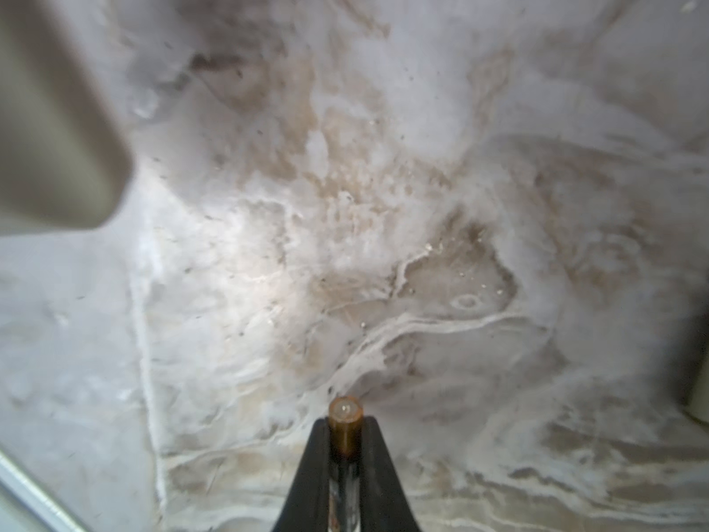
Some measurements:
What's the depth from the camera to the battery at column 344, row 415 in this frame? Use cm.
8.7
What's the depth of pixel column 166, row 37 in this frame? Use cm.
8.4
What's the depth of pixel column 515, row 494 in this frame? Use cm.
11.4
